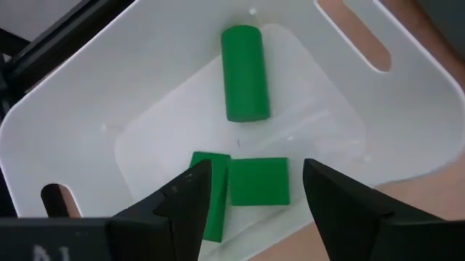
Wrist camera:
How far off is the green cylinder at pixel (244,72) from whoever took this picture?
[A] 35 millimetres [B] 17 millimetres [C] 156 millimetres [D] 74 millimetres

[C]

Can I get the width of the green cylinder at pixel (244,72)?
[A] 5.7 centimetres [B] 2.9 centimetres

[B]

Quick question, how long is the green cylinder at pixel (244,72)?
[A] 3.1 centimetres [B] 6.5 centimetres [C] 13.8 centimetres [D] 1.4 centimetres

[B]

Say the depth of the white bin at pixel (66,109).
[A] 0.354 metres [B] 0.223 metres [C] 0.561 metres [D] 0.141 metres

[D]

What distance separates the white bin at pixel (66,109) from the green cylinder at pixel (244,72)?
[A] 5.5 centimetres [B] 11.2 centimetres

[B]

